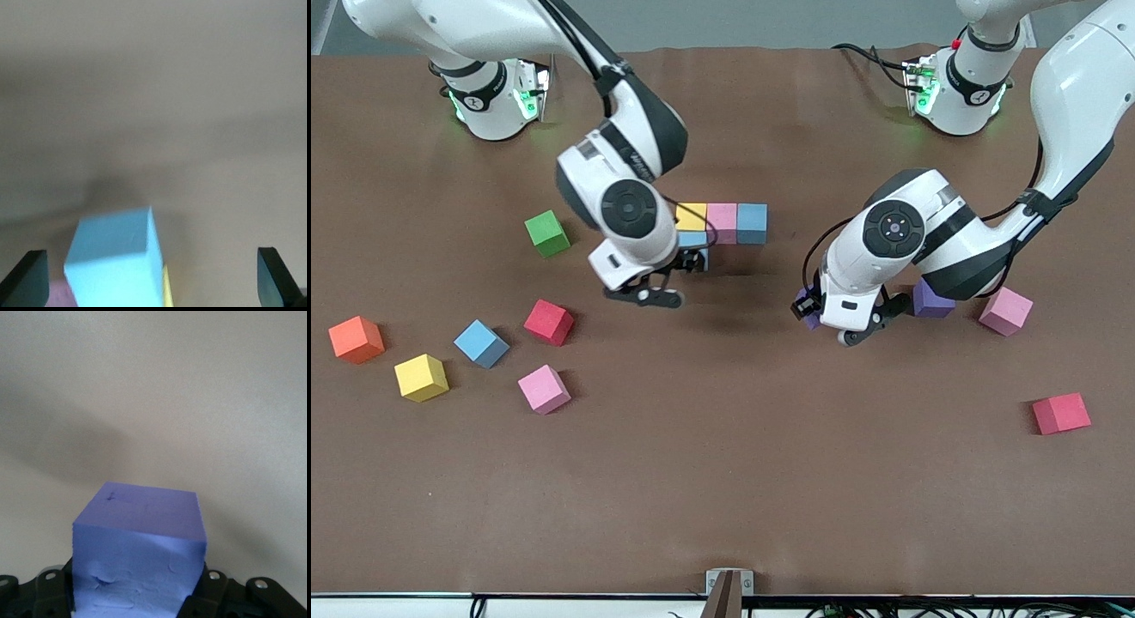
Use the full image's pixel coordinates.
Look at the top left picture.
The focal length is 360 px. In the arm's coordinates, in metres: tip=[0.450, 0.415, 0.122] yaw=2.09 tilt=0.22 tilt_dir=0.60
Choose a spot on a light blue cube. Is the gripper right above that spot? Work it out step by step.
Light blue cube: pixel (115, 265)
Spot straight below the gripper: (158, 149)
Gap right in the picture ≈ -0.029 m
Gap up in the picture ≈ -0.053 m
Picture right, in the arm's axes = (cos(yaw), sin(yaw)) = (cos(2.09), sin(2.09)) = (-0.496, 0.868)
Picture up, in the arm's axes = (-sin(yaw), cos(yaw)) = (-0.868, -0.496)
Move = gap right * picture right + gap up * picture up = -0.029 * (-0.496, 0.868) + (-0.053) * (-0.868, -0.496) = (0.060, 0.001) m
Goal = tip + move = (0.450, 0.415) + (0.060, 0.001) = (0.510, 0.416) m
Length of the move = sqrt(0.060^2 + 0.001^2) = 0.060 m
Lined up (within 0.02 m)? 0.060 >= 0.02, so no
